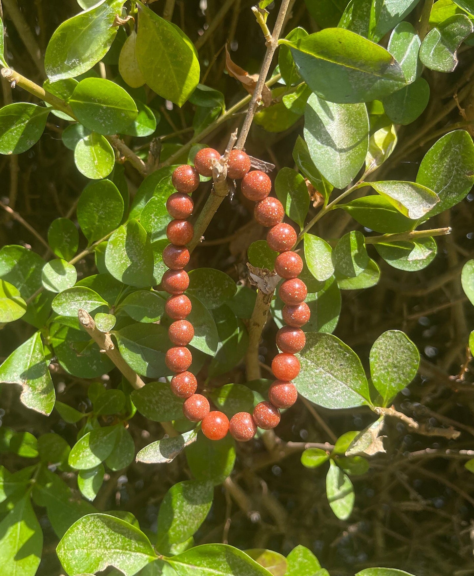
A grasp on the beaded bracelet requires a jaw opening of about 42mm.
At full length, the beaded bracelet measures close to 86mm.
In real life, the green leaf seen at (345,66) is about 35mm long.
The green leaf seen at (345,66) measures 19mm across.
The physical width of the glossy green leaf seen at (336,139) comes out to 18mm.
